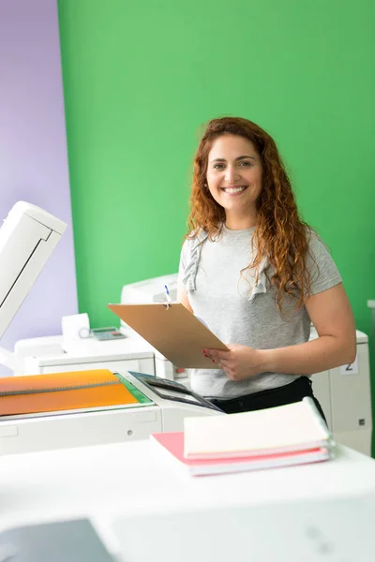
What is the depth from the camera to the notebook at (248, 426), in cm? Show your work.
Edges: (183, 446), (325, 422)
Actual span parallel to the image plane ≈ 23.5 cm
Span in the image = √((325 - 183)² + (446 - 422)²) = 144 px
Focal length ≈ 750 px
Depth = focal length × actual span / span in the image = 750 × 23.5 / 144 = 122.4 cm
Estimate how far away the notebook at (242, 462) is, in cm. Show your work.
Edges: (154, 440), (330, 458)
Actual span parallel to the image plane ≈ 27.5 cm
Span in the image = √((330 - 154)² + (458 - 440)²) = 177 px
Depth = focal length × actual span / span in the image = 750 × 27.5 / 177 = 116.5 cm
